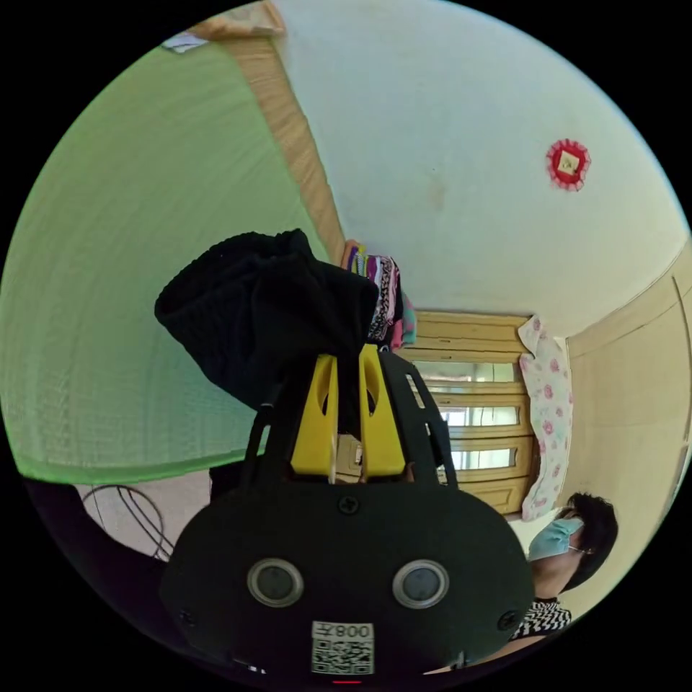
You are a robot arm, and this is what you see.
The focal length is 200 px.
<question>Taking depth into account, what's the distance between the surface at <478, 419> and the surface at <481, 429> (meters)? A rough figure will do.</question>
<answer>About 0.1 m</answer>
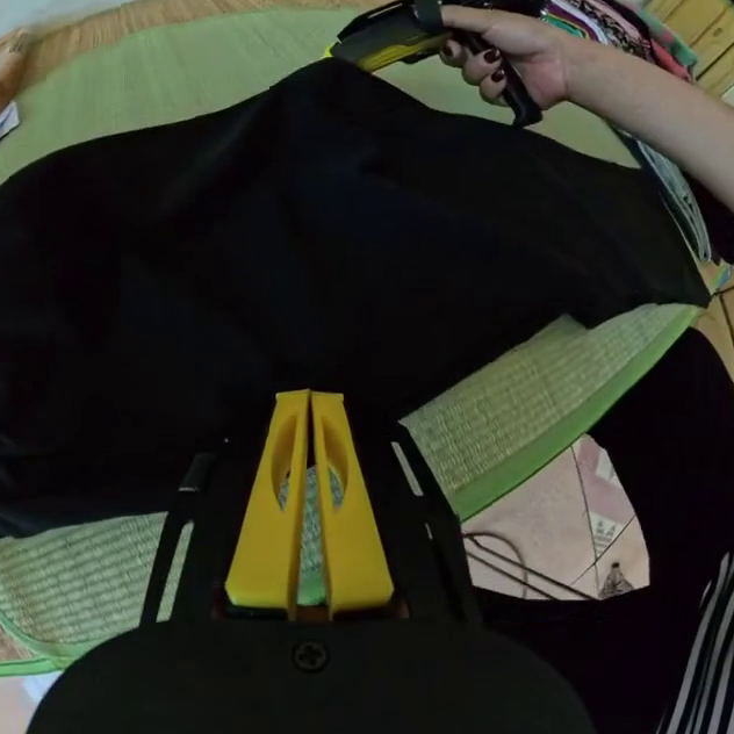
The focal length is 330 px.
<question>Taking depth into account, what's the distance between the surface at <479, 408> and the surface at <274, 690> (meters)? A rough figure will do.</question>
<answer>About 0.2 m</answer>
